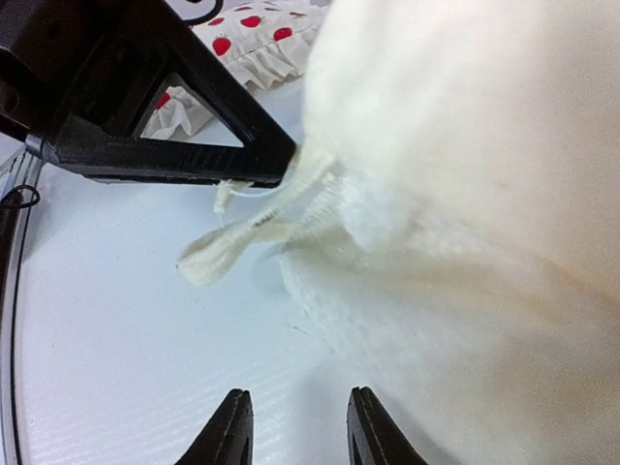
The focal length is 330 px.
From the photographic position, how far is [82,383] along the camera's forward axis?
0.503ft

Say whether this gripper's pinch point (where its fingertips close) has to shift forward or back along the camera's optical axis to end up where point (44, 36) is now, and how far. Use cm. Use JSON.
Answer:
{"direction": "back", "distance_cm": 2.6}

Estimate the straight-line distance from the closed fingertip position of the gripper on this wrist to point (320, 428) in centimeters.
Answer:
3.7

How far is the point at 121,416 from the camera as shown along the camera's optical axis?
0.451ft

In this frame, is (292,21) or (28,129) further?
(292,21)

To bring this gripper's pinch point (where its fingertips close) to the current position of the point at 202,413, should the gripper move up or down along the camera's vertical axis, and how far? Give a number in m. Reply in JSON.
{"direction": "down", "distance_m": 0.030}

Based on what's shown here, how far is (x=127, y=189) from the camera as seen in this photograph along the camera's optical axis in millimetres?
242

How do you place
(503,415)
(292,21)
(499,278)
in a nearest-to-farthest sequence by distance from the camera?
1. (503,415)
2. (499,278)
3. (292,21)

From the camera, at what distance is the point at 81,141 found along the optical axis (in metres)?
0.082

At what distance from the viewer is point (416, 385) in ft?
0.388

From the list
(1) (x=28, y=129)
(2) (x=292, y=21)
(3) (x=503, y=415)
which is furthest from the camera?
(2) (x=292, y=21)

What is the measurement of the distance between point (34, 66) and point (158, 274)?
13.7 cm

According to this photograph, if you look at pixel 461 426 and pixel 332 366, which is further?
pixel 332 366

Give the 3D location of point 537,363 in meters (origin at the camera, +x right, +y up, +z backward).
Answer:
(0.094, -0.053, -0.105)

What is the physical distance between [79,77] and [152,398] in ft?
0.473

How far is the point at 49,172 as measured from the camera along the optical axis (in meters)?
0.319

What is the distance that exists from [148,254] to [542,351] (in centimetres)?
21.7

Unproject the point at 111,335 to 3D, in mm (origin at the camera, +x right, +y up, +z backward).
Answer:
(-112, -60, -167)

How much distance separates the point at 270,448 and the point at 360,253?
97 millimetres

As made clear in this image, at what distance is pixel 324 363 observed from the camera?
0.133m

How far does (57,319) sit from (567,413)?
0.295 metres

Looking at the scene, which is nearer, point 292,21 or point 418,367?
point 418,367

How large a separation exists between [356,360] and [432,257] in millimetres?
58

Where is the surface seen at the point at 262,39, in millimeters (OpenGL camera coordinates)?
(-36, 169, -255)

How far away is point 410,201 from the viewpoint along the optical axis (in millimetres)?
156

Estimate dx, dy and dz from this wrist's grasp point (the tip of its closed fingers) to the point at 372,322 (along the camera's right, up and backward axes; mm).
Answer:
(30, 14, -43)

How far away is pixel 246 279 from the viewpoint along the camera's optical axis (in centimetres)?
16.6
